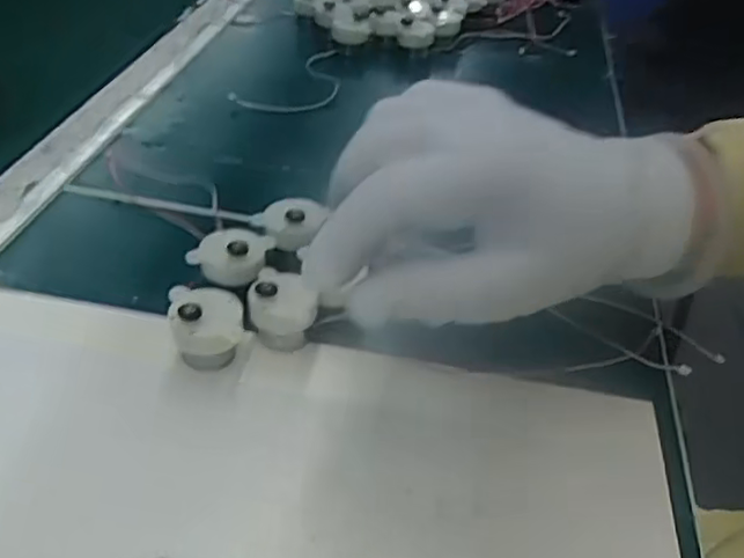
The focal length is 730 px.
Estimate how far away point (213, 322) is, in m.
0.317
